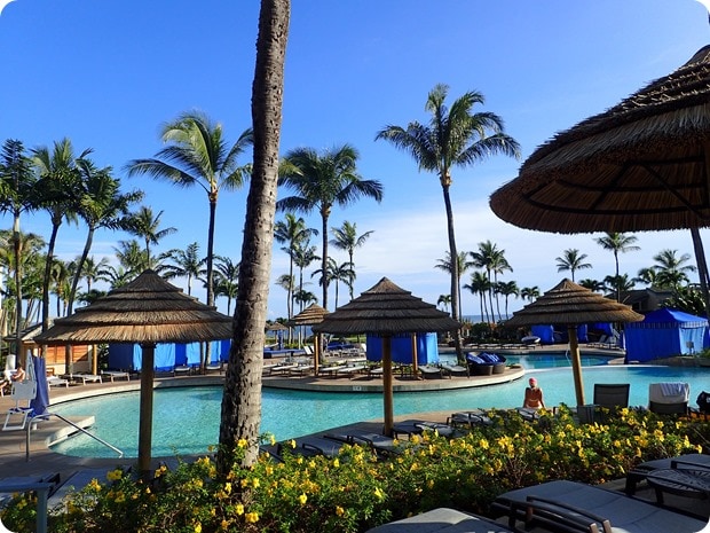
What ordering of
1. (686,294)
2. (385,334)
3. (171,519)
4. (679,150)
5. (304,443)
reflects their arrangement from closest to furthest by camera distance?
1. (171,519)
2. (679,150)
3. (304,443)
4. (385,334)
5. (686,294)

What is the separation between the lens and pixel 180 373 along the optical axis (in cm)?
2195

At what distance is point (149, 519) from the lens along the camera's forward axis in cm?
322

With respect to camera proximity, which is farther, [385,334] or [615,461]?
[385,334]

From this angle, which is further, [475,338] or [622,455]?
[475,338]

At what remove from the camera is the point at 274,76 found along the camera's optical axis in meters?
4.26

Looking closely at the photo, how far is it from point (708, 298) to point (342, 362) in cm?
1890

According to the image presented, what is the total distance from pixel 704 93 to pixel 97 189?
905 inches

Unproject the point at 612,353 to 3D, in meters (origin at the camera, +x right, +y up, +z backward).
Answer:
(14.23, -4.82, -26.02)

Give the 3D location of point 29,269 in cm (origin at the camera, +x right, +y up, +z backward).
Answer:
(-3161, -33, -4559)

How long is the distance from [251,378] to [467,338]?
35.6 m

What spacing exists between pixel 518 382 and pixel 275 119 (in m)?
16.2

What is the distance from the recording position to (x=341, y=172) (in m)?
25.2

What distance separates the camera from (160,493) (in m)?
3.46

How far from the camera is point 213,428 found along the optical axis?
11.6 meters

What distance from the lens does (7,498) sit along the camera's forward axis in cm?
454

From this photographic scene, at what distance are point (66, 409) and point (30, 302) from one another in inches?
1976

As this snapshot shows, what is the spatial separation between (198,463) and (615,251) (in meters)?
55.5

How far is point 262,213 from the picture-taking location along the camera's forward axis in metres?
4.03

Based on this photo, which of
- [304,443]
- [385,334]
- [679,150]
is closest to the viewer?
[679,150]

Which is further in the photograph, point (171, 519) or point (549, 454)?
point (549, 454)

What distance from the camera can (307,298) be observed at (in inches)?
2320

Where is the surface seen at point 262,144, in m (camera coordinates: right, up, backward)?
(-0.81, 1.07, -4.15)
